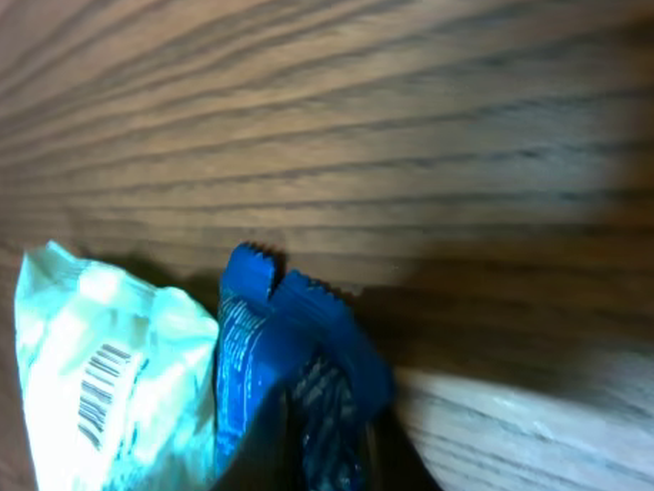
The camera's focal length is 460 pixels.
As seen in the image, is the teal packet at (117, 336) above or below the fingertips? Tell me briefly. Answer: The teal packet at (117, 336) appears above the fingertips in the image.
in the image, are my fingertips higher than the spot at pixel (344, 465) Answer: Yes.
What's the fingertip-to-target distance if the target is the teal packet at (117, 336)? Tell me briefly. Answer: 5.9 cm away.
